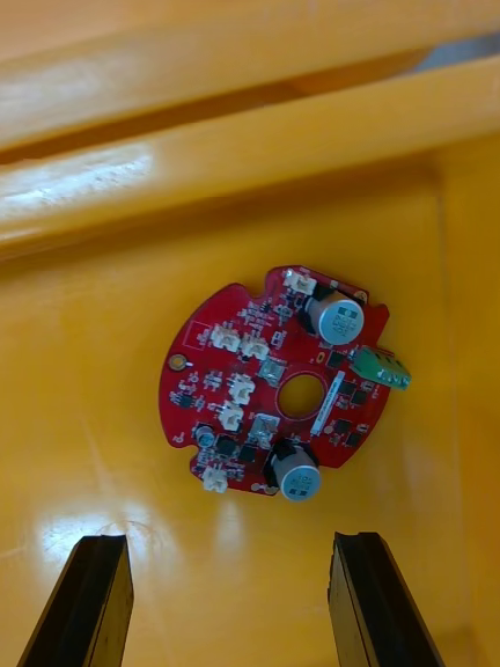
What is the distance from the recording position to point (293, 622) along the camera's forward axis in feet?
0.71

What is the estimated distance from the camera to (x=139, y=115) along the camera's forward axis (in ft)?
0.30

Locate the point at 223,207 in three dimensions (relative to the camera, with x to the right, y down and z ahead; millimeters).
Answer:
(-9, -44, 158)

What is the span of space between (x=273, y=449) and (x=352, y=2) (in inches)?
5.59

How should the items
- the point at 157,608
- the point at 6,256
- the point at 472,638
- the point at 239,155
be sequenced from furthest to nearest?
the point at 472,638, the point at 157,608, the point at 6,256, the point at 239,155

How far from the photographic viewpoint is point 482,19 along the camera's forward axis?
9.1cm

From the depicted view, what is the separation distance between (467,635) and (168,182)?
0.26 meters

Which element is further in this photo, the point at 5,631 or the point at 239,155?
the point at 5,631

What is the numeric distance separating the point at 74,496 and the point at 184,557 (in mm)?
56

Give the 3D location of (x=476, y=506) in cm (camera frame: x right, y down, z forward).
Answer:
(9.7, 7.4, 19.6)

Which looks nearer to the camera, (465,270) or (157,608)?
(465,270)

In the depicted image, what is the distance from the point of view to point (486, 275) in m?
0.15

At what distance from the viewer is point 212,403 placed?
0.542ft

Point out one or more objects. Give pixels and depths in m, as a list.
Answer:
- round circuit board (282, 383): 0.170 m

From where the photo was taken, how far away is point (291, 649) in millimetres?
222

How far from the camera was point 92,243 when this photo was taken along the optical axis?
157 millimetres

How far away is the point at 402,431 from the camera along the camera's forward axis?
0.629ft

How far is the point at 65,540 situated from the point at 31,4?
0.20 meters
